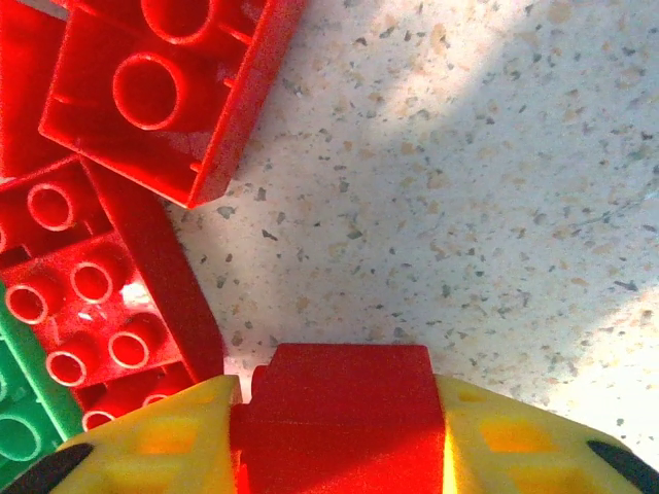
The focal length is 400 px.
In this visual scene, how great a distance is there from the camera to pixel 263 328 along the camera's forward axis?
106mm

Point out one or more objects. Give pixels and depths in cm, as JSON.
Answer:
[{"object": "red brick", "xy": [345, 396], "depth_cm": 8.2}, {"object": "speckled table", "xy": [494, 185], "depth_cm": 9.1}]

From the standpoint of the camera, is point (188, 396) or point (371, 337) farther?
point (371, 337)

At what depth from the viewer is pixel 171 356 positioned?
8.7cm

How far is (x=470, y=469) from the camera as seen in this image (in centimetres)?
6.2

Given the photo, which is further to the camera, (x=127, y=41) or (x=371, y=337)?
(x=371, y=337)

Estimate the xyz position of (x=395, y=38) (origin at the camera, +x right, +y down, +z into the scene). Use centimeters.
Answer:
(1.4, -4.5, 8.5)

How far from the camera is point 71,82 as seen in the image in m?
0.072

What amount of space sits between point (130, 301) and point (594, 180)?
0.105 meters

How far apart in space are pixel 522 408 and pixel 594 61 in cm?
7.2

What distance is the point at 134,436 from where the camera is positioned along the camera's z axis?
6.9 centimetres

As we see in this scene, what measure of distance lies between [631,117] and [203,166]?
89 millimetres

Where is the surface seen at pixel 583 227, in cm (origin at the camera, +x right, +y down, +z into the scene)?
(5.8, -0.5, 9.2)

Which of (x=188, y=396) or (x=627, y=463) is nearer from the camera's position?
(x=627, y=463)

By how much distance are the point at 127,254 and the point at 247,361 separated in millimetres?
44

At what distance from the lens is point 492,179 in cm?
9.1

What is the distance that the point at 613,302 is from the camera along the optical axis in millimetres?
96

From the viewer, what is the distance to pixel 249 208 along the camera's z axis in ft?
0.320
